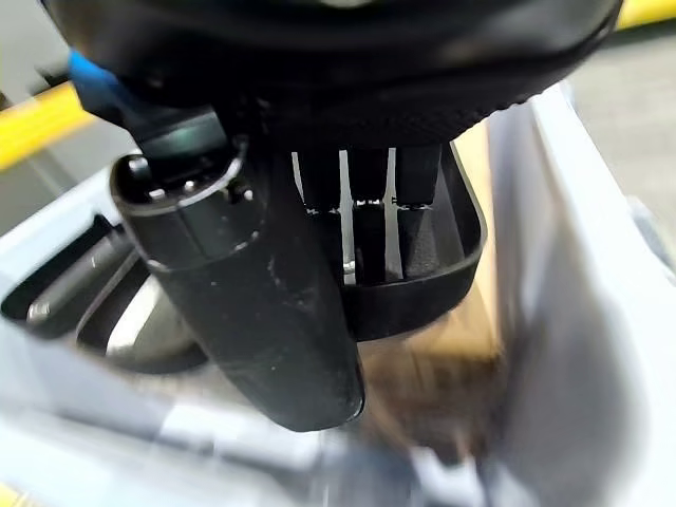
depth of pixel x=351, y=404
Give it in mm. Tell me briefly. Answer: Pixel x=351, y=404 lies at roughly 94 mm from the camera.
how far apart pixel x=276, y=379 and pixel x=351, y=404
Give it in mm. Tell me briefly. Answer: distance from pixel x=276, y=379 to pixel x=351, y=404 is roughly 27 mm
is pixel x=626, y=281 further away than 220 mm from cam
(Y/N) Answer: N
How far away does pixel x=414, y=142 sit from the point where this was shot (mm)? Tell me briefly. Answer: The z-distance from the camera to pixel x=414, y=142 is 66 mm.
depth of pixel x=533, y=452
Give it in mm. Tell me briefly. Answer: The camera's distance to pixel x=533, y=452 comes out to 128 mm.
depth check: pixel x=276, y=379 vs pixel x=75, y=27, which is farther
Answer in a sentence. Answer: From the camera's viewpoint, the farther of pixel x=276, y=379 and pixel x=75, y=27 is pixel x=276, y=379.
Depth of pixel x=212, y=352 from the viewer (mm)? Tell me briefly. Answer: The camera's distance to pixel x=212, y=352 comes out to 71 mm.
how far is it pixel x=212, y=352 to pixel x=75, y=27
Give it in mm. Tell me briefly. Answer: The distance separating pixel x=212, y=352 and pixel x=75, y=27 is roughly 59 mm.
